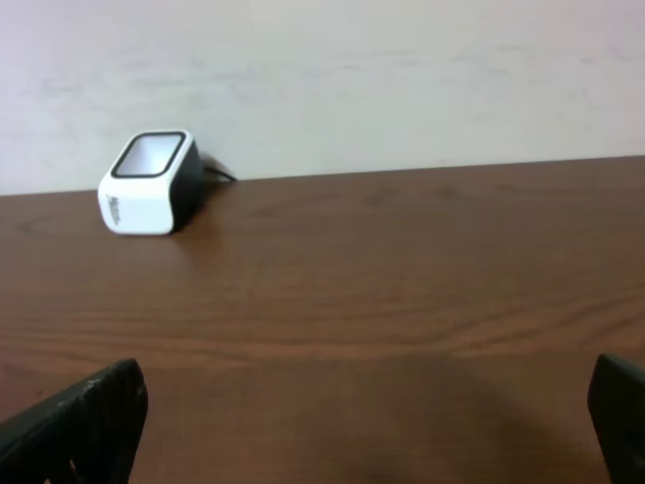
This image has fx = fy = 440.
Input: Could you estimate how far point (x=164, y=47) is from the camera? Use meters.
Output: Somewhere near 0.546 meters.
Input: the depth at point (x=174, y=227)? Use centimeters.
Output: About 51.1 centimeters from the camera.
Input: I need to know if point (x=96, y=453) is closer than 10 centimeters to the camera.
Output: Yes.
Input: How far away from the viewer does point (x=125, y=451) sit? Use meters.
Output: It's roughly 0.089 meters from the lens.
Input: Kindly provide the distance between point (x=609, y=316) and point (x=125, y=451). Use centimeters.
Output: Close to 34.4 centimeters.
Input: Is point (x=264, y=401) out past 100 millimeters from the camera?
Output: Yes.
